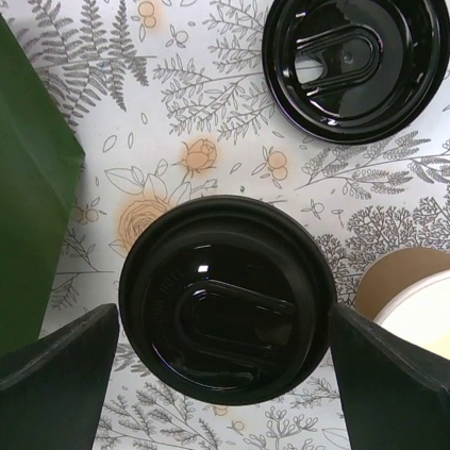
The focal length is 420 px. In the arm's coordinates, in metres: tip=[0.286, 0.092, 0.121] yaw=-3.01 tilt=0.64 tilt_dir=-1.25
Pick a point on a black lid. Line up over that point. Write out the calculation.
Black lid: pixel (382, 50)
Where the gripper would land: (225, 306)
Gap right in the picture ≈ 0.067 m
Gap up in the picture ≈ 0.108 m
Picture right, in the arm's axes = (cos(yaw), sin(yaw)) = (cos(-3.01), sin(-3.01)) = (-0.991, -0.131)
Picture up, in the arm's axes = (-sin(yaw), cos(yaw)) = (0.131, -0.991)
Move = gap right × picture right + gap up × picture up = 0.067 × (-0.991, -0.131) + 0.108 × (0.131, -0.991) = (-0.052, -0.116) m
New position = tip + move = (0.286, 0.092) + (-0.052, -0.116) = (0.234, -0.024) m
Length of the move = √((-0.052)² + (-0.116)²) = 0.127 m
Lined up already (within 0.02 m)? 0.127 ≥ 0.02, so no
